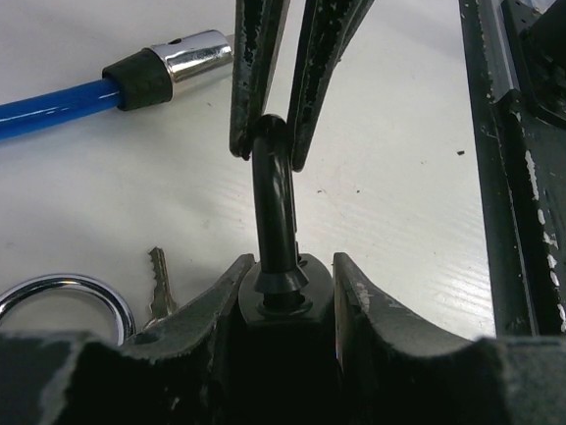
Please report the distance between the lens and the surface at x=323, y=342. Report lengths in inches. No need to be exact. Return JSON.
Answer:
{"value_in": 3}
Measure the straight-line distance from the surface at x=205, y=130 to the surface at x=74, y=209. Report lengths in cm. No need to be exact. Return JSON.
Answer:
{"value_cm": 7}
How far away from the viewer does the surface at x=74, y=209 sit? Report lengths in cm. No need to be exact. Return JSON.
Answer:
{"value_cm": 15}
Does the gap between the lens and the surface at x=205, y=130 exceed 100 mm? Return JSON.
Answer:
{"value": true}
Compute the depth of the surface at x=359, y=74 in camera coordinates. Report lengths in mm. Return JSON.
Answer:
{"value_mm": 257}
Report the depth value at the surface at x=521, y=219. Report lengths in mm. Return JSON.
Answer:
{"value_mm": 255}
